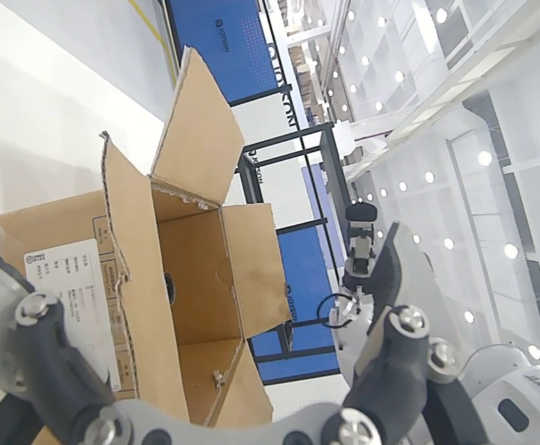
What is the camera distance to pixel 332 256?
3364mm

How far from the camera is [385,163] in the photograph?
6607mm

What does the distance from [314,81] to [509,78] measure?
8.803 feet

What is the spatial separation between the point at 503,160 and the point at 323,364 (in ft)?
12.530

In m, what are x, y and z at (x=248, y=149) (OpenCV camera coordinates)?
(-0.080, -0.276, 1.248)

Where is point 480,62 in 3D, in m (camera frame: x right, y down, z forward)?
(2.562, -1.949, 4.171)

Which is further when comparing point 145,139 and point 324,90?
point 324,90

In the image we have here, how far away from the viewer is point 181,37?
3.490 meters

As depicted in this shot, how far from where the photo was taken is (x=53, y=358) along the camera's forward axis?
6.9 cm

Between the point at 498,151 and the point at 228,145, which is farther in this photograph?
the point at 498,151

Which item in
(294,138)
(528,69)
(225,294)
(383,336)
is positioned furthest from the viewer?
(528,69)

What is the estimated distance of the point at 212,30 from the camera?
3.470 meters

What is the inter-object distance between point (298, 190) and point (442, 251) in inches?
145.46

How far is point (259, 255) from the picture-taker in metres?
0.614

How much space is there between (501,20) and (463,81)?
0.793 m

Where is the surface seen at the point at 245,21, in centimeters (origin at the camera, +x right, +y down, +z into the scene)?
(-24.7, -215.2, 344.8)

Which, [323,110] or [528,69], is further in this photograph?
[323,110]

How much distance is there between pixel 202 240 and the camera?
56.6 cm

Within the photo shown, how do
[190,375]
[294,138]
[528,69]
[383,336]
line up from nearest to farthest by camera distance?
[383,336], [190,375], [294,138], [528,69]

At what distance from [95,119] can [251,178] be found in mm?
945

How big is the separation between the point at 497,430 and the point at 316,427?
56.4cm

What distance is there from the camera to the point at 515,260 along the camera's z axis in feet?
16.016

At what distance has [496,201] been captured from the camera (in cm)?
496.2
